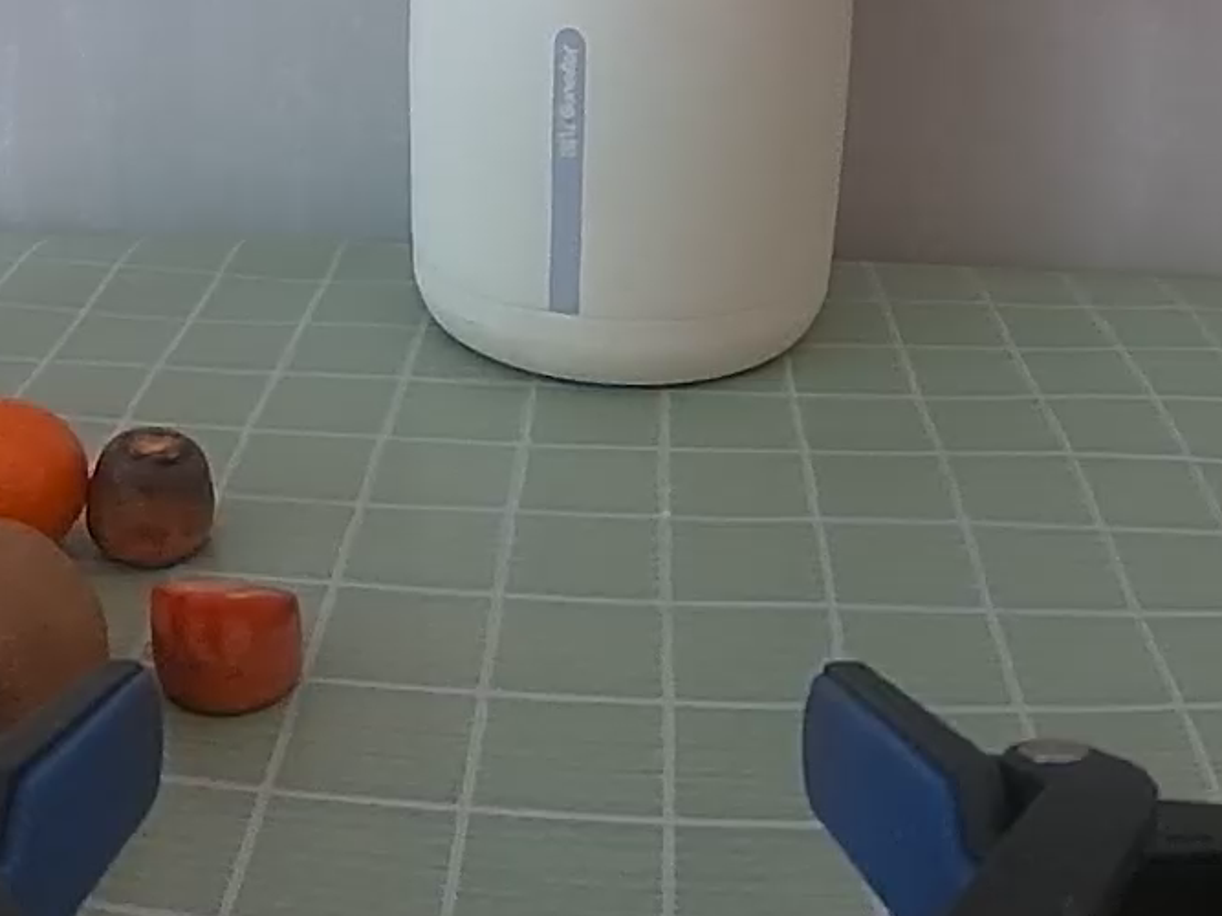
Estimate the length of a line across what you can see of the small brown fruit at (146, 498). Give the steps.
True span ≈ 2.8 cm
Edge pixels: (88, 498), (213, 498)
Span in pixels = 213 - 88 = 125 px
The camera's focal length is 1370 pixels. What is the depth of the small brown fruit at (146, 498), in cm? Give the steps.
Distance from the camera = focal length × true span / span in pixels = 1370 × 2.8 / 125 = 30.7 cm
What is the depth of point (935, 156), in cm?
47.0
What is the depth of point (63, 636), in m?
0.223
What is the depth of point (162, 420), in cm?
36.5
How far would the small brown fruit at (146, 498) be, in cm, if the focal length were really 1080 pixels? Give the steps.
Distance from the camera = focal length × true span / span in pixels = 1080 × 2.8 / 125 = 24.2 cm
